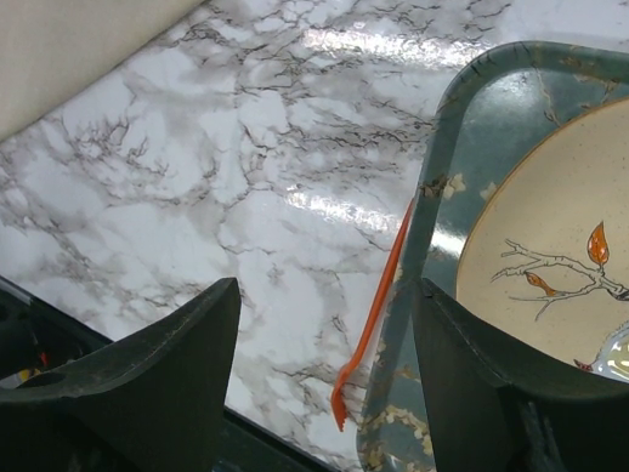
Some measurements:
Which is the closer of the two, the surface at x=11, y=265 or the surface at x=183, y=313?

The surface at x=183, y=313

Which has more distance from the camera: the surface at x=372, y=353 or the surface at x=182, y=393?

The surface at x=372, y=353

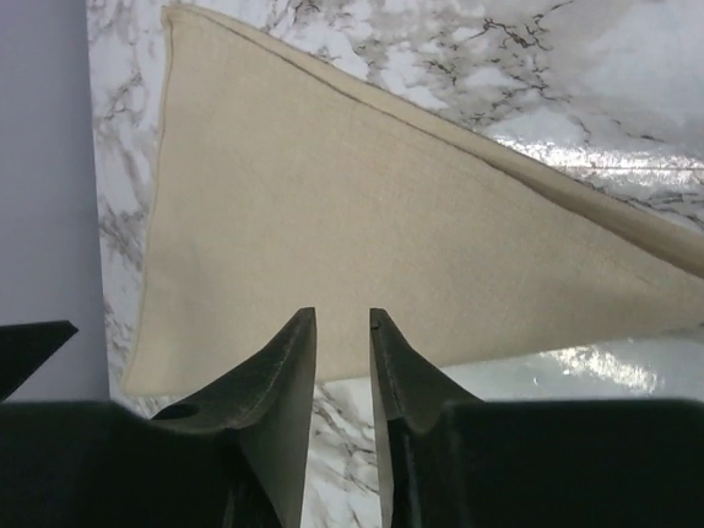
Which is the closer of the two, the surface at x=385, y=355 or the surface at x=393, y=431?

The surface at x=393, y=431

Which has more distance from the camera: the surface at x=687, y=119 or the surface at x=494, y=145?

The surface at x=494, y=145

